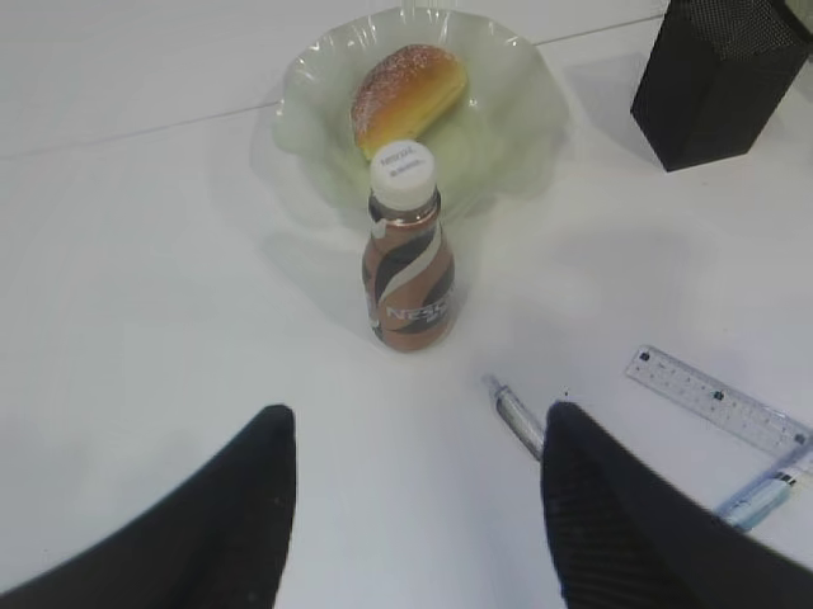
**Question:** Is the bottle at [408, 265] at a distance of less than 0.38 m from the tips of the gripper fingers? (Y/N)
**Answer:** Y

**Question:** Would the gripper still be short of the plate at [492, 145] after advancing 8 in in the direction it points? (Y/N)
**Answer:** Y

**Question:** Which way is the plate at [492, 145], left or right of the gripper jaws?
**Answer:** right

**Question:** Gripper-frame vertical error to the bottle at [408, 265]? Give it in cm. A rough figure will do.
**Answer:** down 4 cm

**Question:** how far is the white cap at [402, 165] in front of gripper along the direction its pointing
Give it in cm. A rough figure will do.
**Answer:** about 20 cm

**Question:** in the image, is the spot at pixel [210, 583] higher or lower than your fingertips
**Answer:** lower

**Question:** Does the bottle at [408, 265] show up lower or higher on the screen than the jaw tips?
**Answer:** higher

